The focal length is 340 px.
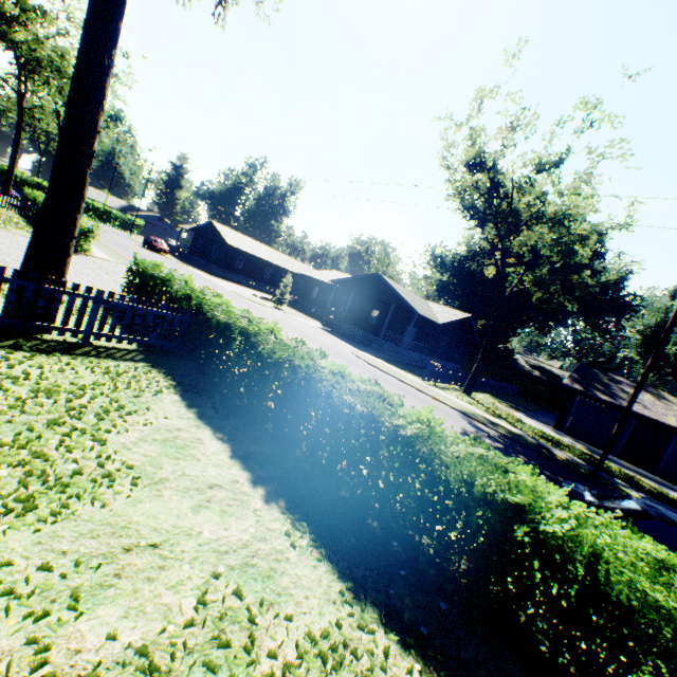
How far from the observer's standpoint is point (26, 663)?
2283mm

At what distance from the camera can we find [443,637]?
12.4 ft

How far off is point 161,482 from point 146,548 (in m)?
1.06

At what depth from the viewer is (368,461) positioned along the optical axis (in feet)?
17.9

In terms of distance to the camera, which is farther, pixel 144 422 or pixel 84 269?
pixel 84 269

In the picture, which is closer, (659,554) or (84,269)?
(659,554)

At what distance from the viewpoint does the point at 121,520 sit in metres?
3.62

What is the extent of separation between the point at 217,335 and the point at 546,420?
101 ft

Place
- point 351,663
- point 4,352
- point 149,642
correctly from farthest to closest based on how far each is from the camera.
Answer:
point 4,352 > point 351,663 > point 149,642

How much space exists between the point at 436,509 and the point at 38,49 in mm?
51941

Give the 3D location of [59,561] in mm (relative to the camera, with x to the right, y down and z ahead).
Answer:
(-2464, 1968, 2992)

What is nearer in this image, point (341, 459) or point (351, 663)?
point (351, 663)

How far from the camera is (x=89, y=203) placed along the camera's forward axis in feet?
194

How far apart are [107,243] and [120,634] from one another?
117 ft

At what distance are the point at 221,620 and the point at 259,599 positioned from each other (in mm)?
431

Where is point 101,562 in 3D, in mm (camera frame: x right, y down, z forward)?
(-2155, 2031, 3072)

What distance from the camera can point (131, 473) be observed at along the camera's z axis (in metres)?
4.30

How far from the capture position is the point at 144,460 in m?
4.68

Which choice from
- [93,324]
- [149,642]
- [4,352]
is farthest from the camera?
[93,324]

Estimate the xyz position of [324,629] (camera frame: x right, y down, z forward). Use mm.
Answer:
(-137, 2788, 3238)

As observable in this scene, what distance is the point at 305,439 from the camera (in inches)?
255

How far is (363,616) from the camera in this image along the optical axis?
3604 millimetres

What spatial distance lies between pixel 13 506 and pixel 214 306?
6.61 m
